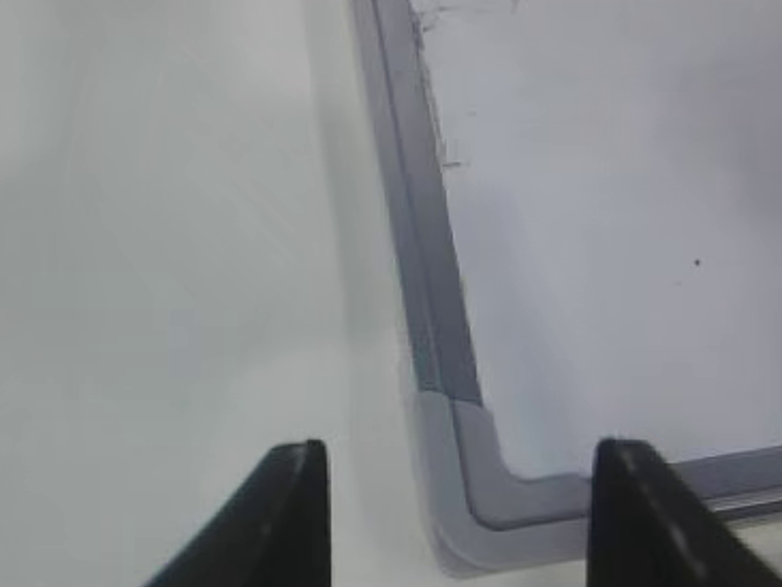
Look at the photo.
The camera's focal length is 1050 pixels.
(1) Suppose you drive the end effector forward by 9 centimeters. Would you still come up short of the blackboard located at (763, 148)? True or false?
Solution: True
(2) So is the blackboard located at (763, 148) left of the fingers, or right of them?
Solution: right
